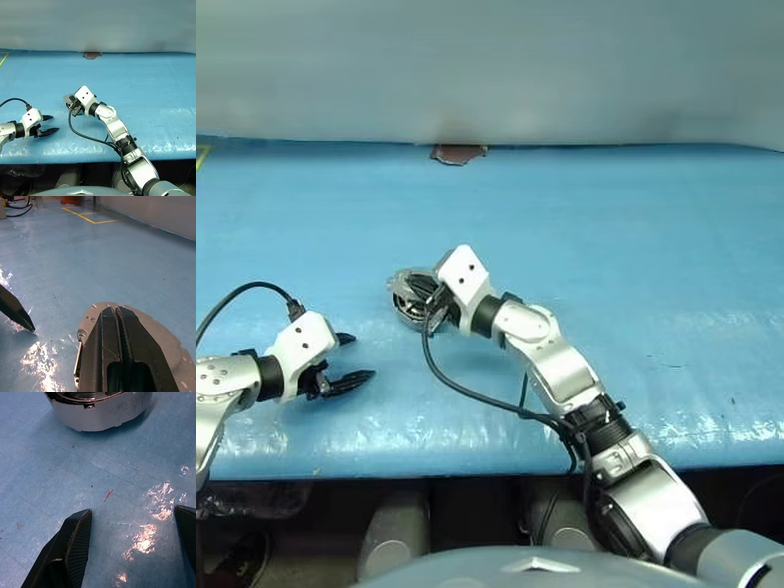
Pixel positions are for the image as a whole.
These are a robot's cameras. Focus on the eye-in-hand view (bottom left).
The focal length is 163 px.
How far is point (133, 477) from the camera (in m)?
0.12
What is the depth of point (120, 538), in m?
0.10
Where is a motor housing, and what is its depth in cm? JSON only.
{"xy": [97, 411], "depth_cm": 11.6}
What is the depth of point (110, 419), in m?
0.12
